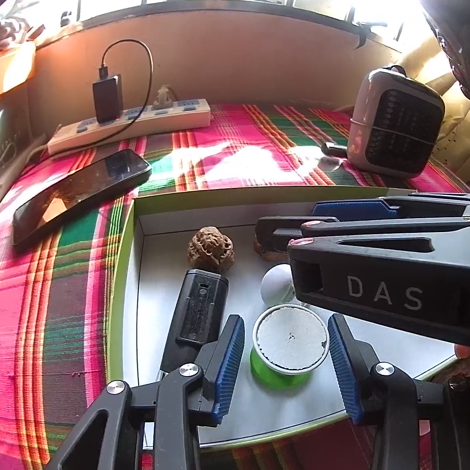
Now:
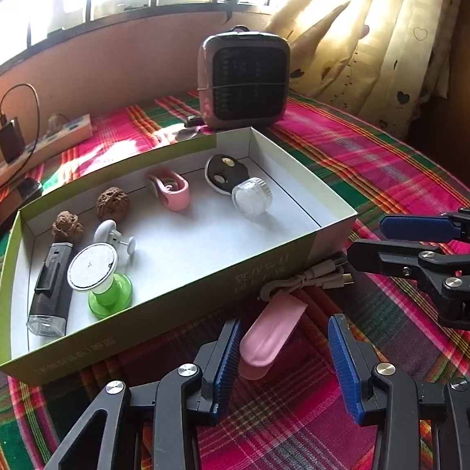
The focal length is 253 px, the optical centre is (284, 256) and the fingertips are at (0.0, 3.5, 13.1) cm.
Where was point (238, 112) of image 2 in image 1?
[385, 159]
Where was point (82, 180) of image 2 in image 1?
[230, 190]
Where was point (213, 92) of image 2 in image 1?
[371, 132]
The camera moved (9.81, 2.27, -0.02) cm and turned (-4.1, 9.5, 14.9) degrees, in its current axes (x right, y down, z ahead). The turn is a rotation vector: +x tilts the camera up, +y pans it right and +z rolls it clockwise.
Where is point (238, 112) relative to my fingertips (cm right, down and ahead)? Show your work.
In image 1: (385, 159)
Lens distortion: too large to triangulate
Depth by eye ≈ 27.5 cm
Right of the camera ≈ -5.7 cm
Down from the camera ≈ -18.0 cm
Offset = (right, down, depth) - fingertips = (-5.7, -18.0, 27.5) - (0.0, 3.5, 13.1) = (-5.7, -21.5, 14.4) cm
Between the fingers? no
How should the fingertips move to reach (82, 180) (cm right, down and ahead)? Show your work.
In image 1: (230, 190)
Lens distortion: too large to triangulate
Depth by eye ≈ 15.4 cm
Right of the camera ≈ -16.9 cm
Down from the camera ≈ -6.4 cm
Offset = (right, down, depth) - fingertips = (-16.9, -6.4, 15.4) - (0.0, 3.5, 13.1) = (-16.9, -9.9, 2.3) cm
Between the fingers? no
